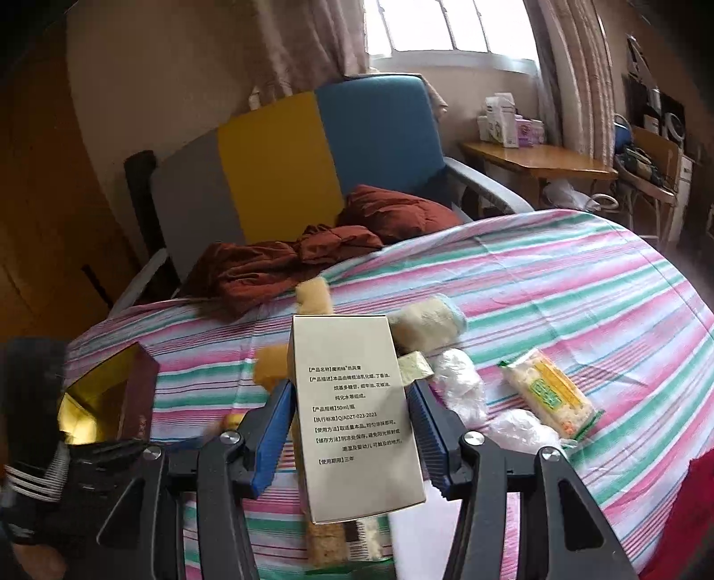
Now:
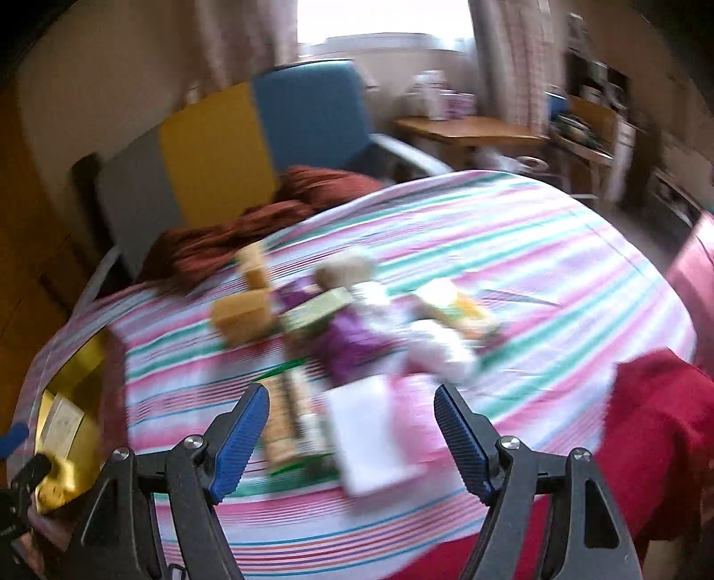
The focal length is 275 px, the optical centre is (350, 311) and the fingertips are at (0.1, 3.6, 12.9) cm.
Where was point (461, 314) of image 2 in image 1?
[558, 400]
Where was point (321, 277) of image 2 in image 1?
[399, 333]
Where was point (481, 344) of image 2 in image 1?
[576, 442]
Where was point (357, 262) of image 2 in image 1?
[445, 319]
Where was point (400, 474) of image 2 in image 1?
out of view
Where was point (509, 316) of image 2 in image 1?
[602, 401]
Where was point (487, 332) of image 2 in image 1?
[583, 425]
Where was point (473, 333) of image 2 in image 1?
[570, 429]
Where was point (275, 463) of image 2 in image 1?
[319, 563]
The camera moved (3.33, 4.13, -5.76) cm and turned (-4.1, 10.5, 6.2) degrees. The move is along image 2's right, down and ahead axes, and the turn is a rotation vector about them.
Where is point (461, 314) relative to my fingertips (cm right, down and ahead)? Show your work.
Match in image 1: (558, 400)
Lens distortion: too large to triangulate
Estimated depth ≈ 26.5 cm
Right of the camera ≈ 11.4 cm
Down from the camera ≈ 0.3 cm
From the fingertips = (right, down, depth) - fingertips = (11.4, 0.3, 26.5) - (0.1, 3.6, 12.9) = (11.3, -3.3, 13.6) cm
Would closing now pinch that exact spot? no
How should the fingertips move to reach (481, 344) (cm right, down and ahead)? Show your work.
Match in image 1: (576, 442)
Lens distortion: too large to triangulate
Estimated depth ≈ 24.8 cm
Right of the camera ≈ 12.9 cm
Down from the camera ≈ 3.2 cm
From the fingertips = (right, down, depth) - fingertips = (12.9, 3.2, 24.8) - (0.1, 3.6, 12.9) = (12.8, -0.4, 11.9) cm
Would closing now pinch that exact spot? no
